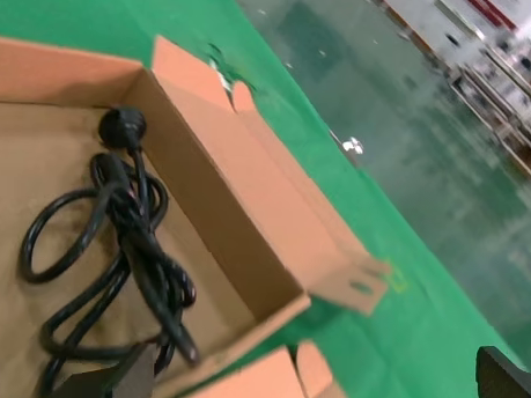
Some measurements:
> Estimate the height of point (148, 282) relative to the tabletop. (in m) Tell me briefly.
Point (148, 282) is 0.055 meters above the tabletop.
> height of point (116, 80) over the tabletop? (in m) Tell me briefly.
Point (116, 80) is 0.033 meters above the tabletop.
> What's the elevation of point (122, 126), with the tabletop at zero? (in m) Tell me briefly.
Point (122, 126) is 0.028 meters above the tabletop.
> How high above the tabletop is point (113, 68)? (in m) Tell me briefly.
Measured up from the tabletop, point (113, 68) is at 0.045 meters.
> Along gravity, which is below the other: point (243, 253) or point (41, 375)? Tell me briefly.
Of point (243, 253) and point (41, 375), point (41, 375) is lower.
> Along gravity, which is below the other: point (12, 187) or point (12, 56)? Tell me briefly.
The one that's lower is point (12, 187).
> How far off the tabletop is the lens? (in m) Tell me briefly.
The lens's height over the tabletop is 0.245 meters.
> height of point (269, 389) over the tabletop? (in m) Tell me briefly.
Relative to the tabletop, the height of point (269, 389) is 0.034 meters.
